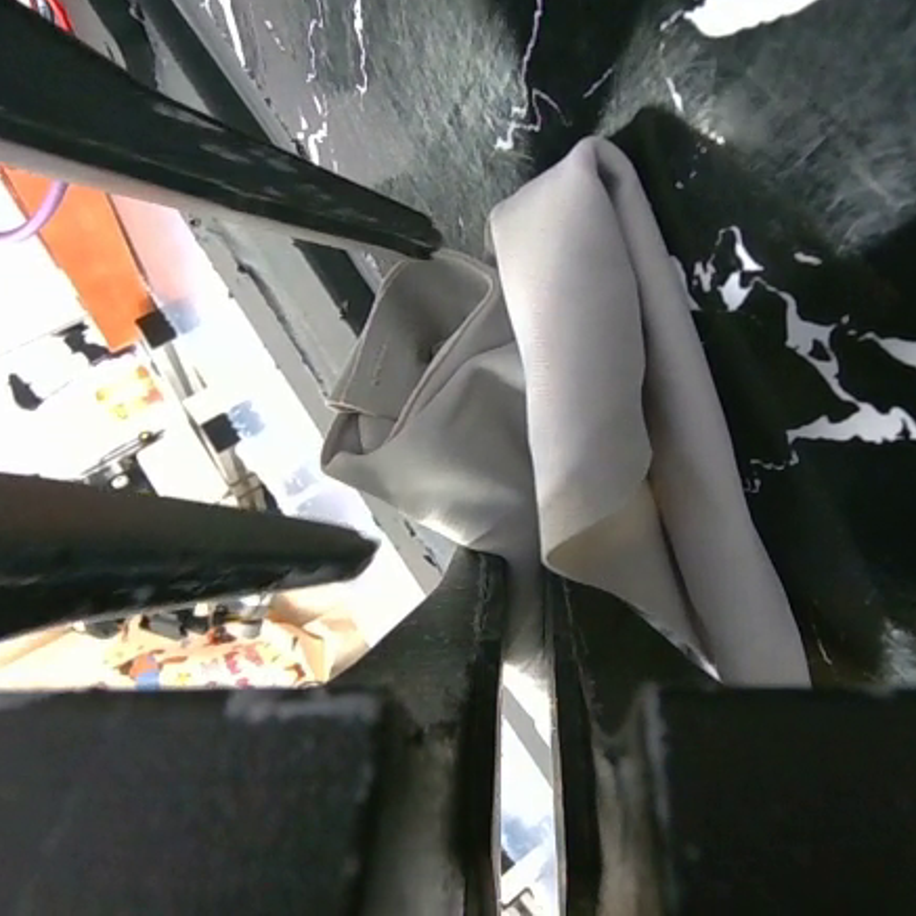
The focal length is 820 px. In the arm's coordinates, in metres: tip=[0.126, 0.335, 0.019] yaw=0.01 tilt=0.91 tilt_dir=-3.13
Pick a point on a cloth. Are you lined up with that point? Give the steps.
Cloth: pixel (608, 495)
Spot straight below the gripper: (579, 496)
Offset right in the picture ≈ 0.028 m
Offset up in the picture ≈ 0.050 m
Picture right, in the arm's axes = (cos(yaw), sin(yaw)) = (cos(0.01), sin(0.01)) = (1.000, 0.010)
Picture up, in the arm's axes = (-sin(yaw), cos(yaw)) = (-0.010, 1.000)
Move = offset right × picture right + offset up × picture up = 0.028 × (1.000, 0.010) + 0.050 × (-0.010, 1.000) = (0.028, 0.050) m
New position = tip + move = (0.126, 0.335) + (0.028, 0.050) = (0.154, 0.385) m
Distance to move = √(0.028² + 0.050²) = 0.057 m
Lined up (within 0.02 m)? 0.057 ≥ 0.02, so no
